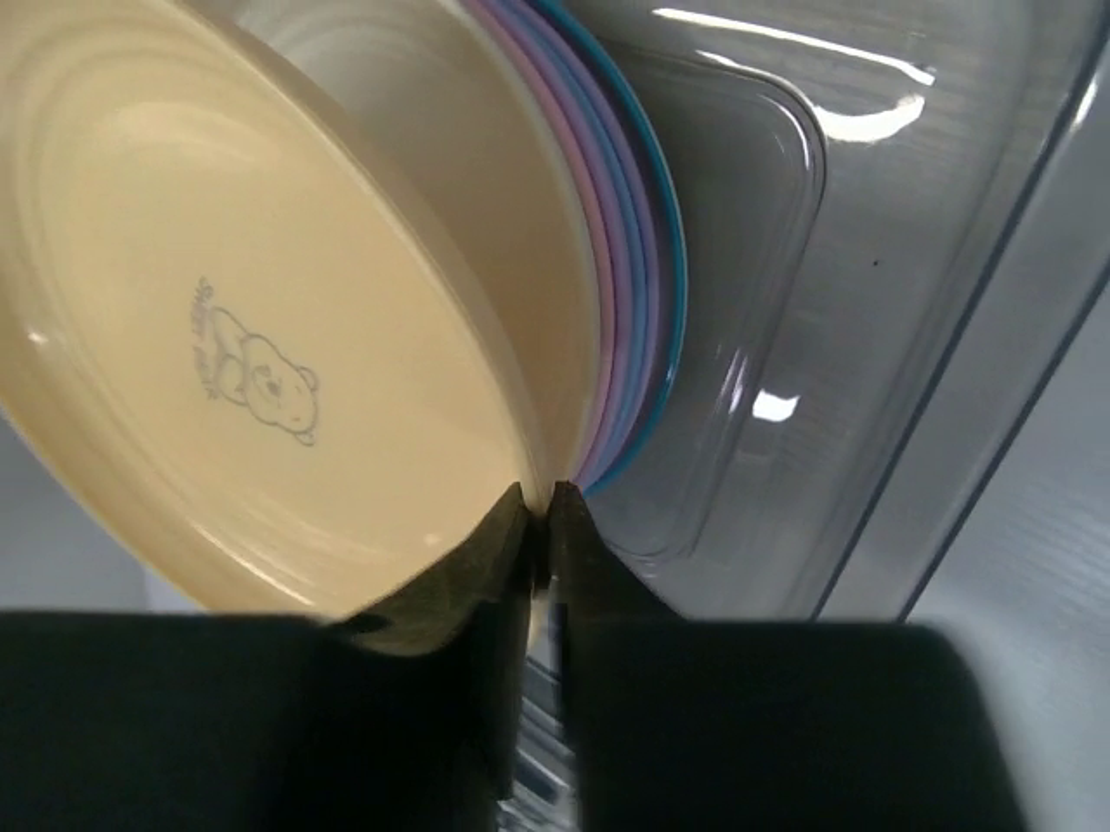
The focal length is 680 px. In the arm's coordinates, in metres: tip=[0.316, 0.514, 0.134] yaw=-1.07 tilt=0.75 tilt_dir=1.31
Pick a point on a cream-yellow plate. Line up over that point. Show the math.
Cream-yellow plate: pixel (261, 368)
Spot straight below the gripper: (736, 368)
Offset right in the picture: about -0.088 m
Offset up in the picture: about 0.015 m
Picture right, in the arm's axes = (cos(yaw), sin(yaw)) = (cos(-1.07), sin(-1.07)) = (0.480, -0.877)
Picture up, in the arm's axes = (-sin(yaw), cos(yaw)) = (0.877, 0.480)
Move = offset right * picture right + offset up * picture up = -0.088 * (0.480, -0.877) + 0.015 * (0.877, 0.480) = (-0.029, 0.084) m
New position = tip + move = (0.316, 0.514) + (-0.029, 0.084) = (0.287, 0.598) m
Length of the move = sqrt((-0.029)^2 + 0.084^2) = 0.089 m
Lined up to begin with (within 0.02 m)? 0.089 >= 0.02, so no
